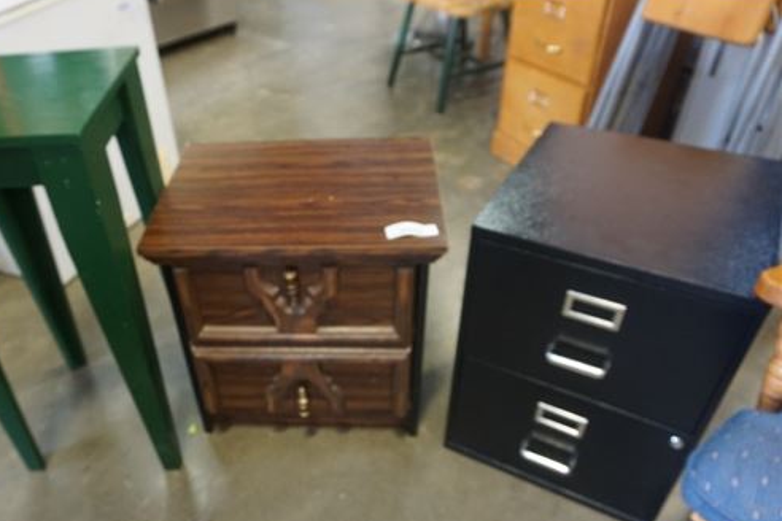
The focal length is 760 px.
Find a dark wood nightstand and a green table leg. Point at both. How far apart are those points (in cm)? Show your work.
Dark wood nightstand: pixel (301, 278), depth ≈ 126.4 cm
Green table leg: pixel (108, 278), depth ≈ 119.9 cm
Offset across the image ≈ 30.5 cm
Depth offset = 126.4 - 119.9 = 6.5 cm
Straight-line distance = sqrt(offset across the image^2 + depth offset^2) = sqrt(30.5^2 + 6.5^2) = 31.2 cm
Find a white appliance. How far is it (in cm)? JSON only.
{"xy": [15, 34], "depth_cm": 172.5}
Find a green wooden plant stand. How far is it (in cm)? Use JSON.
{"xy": [7, 162], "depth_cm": 112.2}
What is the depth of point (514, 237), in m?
1.158
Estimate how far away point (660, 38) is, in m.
2.036
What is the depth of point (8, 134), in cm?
108.2
